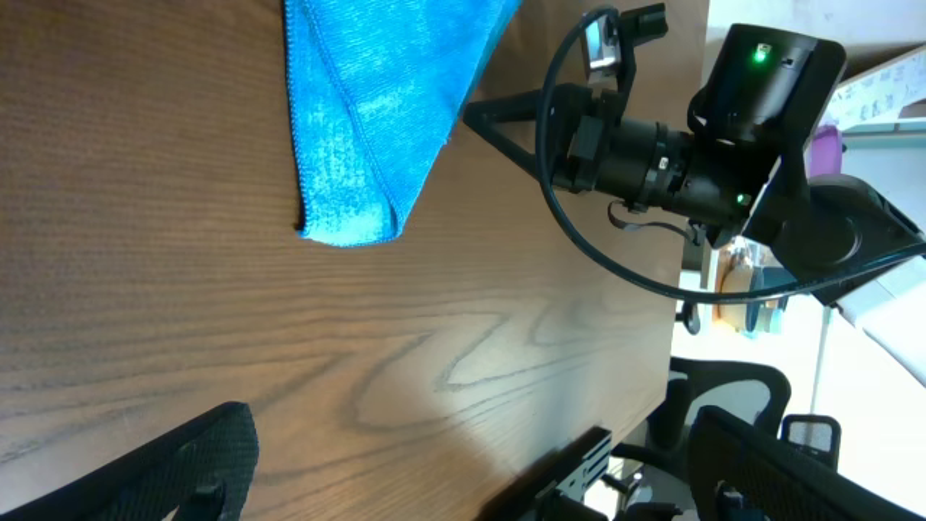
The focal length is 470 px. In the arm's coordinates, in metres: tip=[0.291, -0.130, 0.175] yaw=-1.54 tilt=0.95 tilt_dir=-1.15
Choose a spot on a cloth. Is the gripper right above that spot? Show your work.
Cloth: pixel (387, 57)
Going straight down, the gripper lands at: (129, 298)
Error right in the image: about 0.142 m
Error up in the image: about 0.132 m
Image right, in the arm's axes = (cos(yaw), sin(yaw)) = (cos(-1.54), sin(-1.54)) = (0.031, -1.000)
Image up, in the arm's axes = (-sin(yaw), cos(yaw)) = (1.000, 0.031)
Move = error right * image right + error up * image up = 0.142 * (0.031, -1.000) + 0.132 * (1.000, 0.031) = (0.136, -0.138) m
New position = tip + move = (0.291, -0.130) + (0.136, -0.138) = (0.427, -0.268) m
Distance to move = sqrt(0.136^2 + (-0.138)^2) = 0.194 m
Lined up (within 0.02 m)? 0.194 >= 0.02, so no
